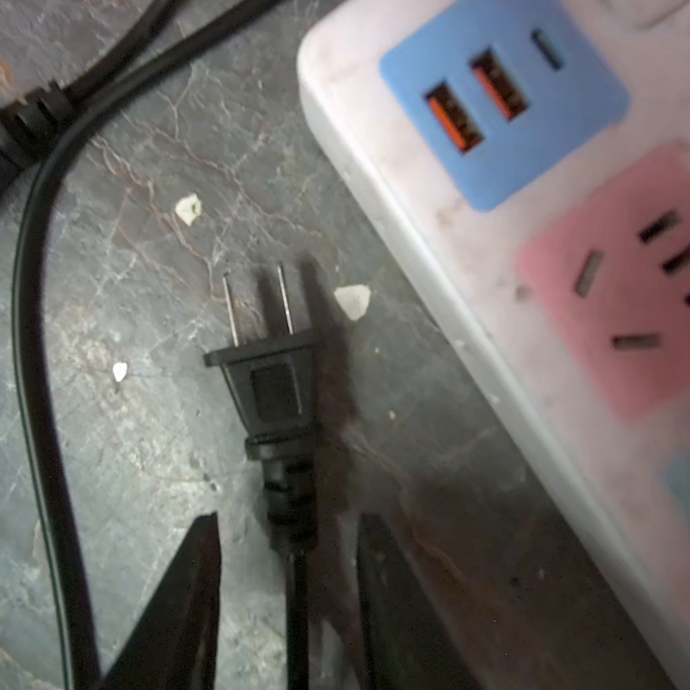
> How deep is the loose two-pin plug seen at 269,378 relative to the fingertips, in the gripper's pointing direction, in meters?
0.019
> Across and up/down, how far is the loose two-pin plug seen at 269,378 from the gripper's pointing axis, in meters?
left by 0.005 and up by 0.026
